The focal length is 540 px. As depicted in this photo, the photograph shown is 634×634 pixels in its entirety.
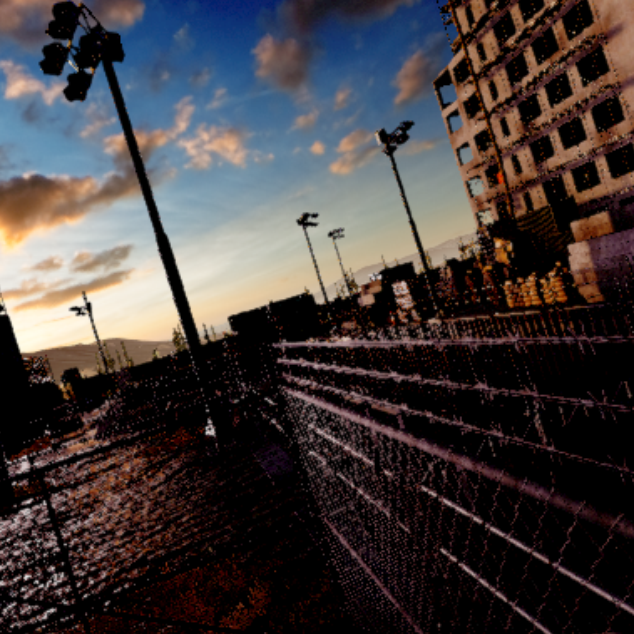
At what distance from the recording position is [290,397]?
4.15m

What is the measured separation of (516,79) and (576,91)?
30.6 ft

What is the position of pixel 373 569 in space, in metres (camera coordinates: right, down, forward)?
(0.36, 1.58, 3.42)

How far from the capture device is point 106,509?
11836 millimetres

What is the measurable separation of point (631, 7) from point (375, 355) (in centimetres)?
3133

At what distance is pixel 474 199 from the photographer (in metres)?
63.4

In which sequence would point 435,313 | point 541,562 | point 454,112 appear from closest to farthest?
point 541,562
point 435,313
point 454,112

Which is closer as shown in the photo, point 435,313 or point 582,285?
point 582,285

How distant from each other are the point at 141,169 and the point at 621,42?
41.7 meters

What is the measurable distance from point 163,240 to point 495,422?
9091mm

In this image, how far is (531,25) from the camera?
45366 millimetres

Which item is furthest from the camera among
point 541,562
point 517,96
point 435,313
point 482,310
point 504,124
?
point 504,124

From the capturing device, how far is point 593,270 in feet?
62.2

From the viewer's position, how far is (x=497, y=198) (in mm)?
58915

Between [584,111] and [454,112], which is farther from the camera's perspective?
[454,112]

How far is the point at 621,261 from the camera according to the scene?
679 inches

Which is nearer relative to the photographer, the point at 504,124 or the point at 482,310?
the point at 482,310

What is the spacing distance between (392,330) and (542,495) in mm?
35160

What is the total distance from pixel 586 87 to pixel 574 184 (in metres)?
8.31

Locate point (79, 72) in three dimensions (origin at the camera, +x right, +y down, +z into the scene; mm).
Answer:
(-6122, -6316, 13538)

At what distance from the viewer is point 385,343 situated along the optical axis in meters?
2.00

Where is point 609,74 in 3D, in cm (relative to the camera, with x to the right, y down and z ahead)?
(2295, -1909, 4190)

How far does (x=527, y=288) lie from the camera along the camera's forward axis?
23.0 meters
